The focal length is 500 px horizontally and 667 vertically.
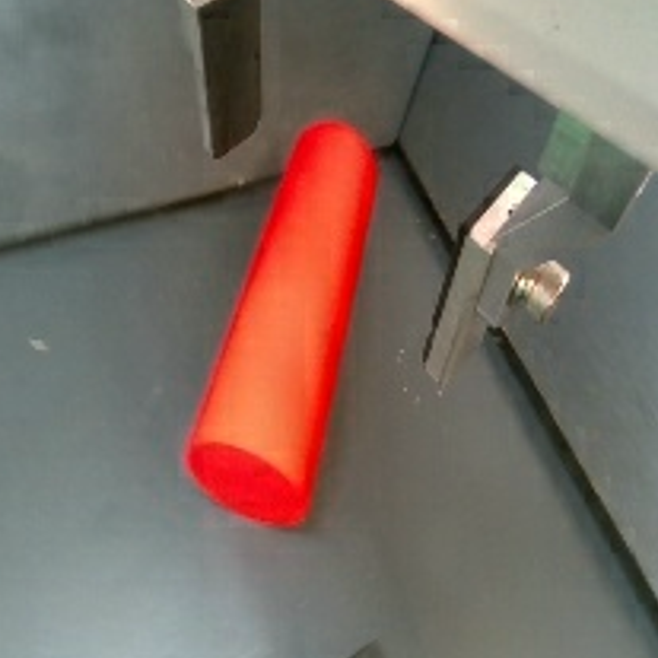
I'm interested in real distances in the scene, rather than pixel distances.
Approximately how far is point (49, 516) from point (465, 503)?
0.181 metres

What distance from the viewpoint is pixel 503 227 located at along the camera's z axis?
107mm

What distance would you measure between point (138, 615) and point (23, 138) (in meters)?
0.193

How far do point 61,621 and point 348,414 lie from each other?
0.137 metres

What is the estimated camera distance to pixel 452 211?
292 mm

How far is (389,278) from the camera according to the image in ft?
0.932

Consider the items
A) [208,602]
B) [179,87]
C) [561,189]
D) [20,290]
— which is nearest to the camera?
[561,189]

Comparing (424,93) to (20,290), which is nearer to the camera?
(20,290)

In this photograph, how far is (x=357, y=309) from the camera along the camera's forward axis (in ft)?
0.891

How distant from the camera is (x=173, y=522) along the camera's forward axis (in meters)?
0.207

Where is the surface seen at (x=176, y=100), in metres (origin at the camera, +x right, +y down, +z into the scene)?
(-0.086, -0.097, 0.276)

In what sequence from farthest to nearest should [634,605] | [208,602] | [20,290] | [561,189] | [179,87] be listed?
1. [179,87]
2. [20,290]
3. [634,605]
4. [208,602]
5. [561,189]

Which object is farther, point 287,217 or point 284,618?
point 287,217

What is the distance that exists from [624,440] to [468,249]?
0.156 metres

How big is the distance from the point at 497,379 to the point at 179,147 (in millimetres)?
199

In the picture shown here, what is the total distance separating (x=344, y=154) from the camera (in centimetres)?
26.5

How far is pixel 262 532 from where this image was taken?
0.210 m

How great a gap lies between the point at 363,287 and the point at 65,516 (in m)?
0.170

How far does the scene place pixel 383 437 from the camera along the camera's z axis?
0.238m

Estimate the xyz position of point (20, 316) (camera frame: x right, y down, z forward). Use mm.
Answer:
(-159, -5, 245)

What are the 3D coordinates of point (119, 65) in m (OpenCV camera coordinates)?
(-0.114, -0.108, 0.263)

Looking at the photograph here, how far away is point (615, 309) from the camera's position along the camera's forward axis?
235mm
